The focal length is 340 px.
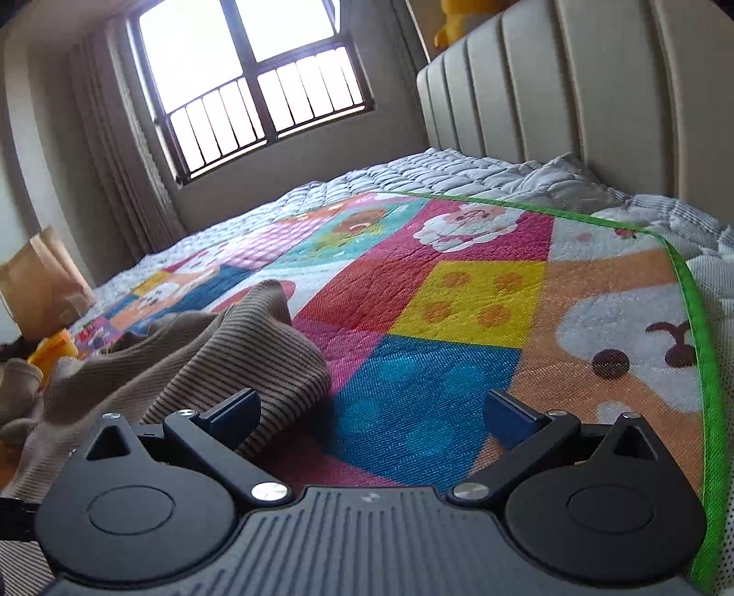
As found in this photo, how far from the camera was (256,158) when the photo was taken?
6.213 ft

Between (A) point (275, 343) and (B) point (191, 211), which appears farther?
(B) point (191, 211)

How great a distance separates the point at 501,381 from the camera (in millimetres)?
165

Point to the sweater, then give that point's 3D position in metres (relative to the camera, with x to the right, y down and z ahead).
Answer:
[220, 358], at (-0.076, 0.024, 0.161)

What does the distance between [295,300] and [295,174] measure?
187.4cm

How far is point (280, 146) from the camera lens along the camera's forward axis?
1.880 metres

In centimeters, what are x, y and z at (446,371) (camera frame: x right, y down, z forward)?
(4.3, 3.4, 18.7)

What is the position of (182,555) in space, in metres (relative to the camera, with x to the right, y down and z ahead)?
(-0.028, 0.037, 0.036)

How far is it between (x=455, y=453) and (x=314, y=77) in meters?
2.288

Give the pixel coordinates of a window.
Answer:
(247, 77)

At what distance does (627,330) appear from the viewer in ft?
0.496

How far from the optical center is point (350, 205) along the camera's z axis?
0.614 metres

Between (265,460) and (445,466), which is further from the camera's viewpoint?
(265,460)

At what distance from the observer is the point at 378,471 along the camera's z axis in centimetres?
13.9

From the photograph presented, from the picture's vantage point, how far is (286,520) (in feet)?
0.160

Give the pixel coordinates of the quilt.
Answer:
(458, 321)

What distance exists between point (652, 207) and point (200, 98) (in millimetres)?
2435

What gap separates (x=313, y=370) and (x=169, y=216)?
223.3 cm

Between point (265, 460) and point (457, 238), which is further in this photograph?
point (457, 238)

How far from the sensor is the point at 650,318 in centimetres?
14.8

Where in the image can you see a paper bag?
[36,284]
